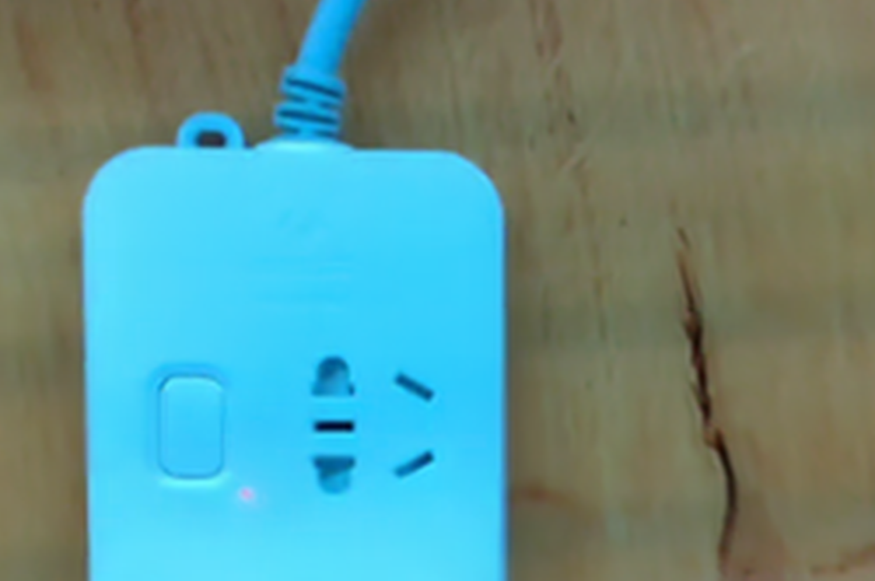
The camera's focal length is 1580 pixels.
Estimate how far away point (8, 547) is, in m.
0.31
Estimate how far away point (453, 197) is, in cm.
28.0
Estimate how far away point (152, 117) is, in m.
0.30
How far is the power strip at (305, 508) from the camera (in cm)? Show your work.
True span: about 7.4 cm
Edges: (87, 512), (500, 506)
Span in the image = sqrt((500 - 87)^2 + (512 - 506)^2) = 413 px
Distance from the camera = focal length * true span / span in the image = 1580 * 7.4 / 413 = 28.3 cm
